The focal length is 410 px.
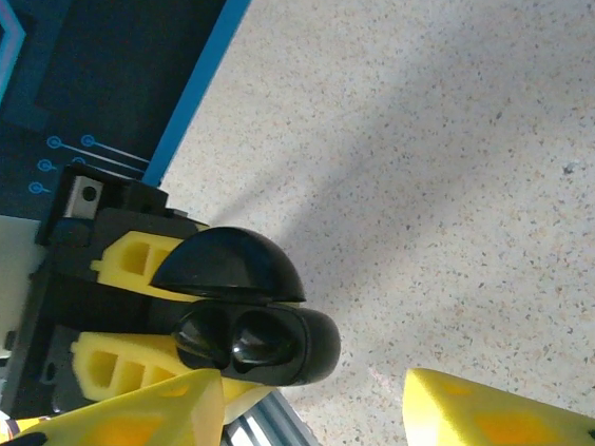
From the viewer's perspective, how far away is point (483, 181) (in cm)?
29.8

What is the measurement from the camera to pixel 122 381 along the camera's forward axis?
12.8 centimetres

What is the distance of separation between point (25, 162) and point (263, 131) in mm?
353

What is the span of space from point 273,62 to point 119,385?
44.1cm

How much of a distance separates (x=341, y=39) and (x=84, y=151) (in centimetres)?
41.4

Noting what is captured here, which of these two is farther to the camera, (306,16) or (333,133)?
(306,16)

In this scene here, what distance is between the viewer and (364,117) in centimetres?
38.5

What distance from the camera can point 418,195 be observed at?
13.01 inches

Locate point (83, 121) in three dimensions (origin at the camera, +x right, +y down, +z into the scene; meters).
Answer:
(-0.305, -0.144, 0.597)

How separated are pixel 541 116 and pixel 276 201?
253 millimetres

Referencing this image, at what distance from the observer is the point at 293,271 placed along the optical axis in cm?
10.0

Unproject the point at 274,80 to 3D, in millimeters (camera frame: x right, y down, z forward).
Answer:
(-26, -166, 487)

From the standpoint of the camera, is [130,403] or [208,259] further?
[208,259]

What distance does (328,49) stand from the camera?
43.7cm

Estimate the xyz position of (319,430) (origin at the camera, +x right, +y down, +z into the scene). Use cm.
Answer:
(1.8, 17.6, 34.3)

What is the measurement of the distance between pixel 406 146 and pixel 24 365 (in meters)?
0.301

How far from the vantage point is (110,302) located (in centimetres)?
16.1

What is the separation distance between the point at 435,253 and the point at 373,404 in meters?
0.127

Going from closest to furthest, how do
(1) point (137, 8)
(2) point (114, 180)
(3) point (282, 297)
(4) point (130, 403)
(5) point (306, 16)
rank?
(4) point (130, 403), (3) point (282, 297), (2) point (114, 180), (5) point (306, 16), (1) point (137, 8)

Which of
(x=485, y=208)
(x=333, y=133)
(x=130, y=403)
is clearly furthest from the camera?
(x=333, y=133)

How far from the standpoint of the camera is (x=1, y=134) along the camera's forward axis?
1.796ft

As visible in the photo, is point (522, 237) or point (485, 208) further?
point (485, 208)

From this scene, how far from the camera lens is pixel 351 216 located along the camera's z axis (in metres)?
0.371
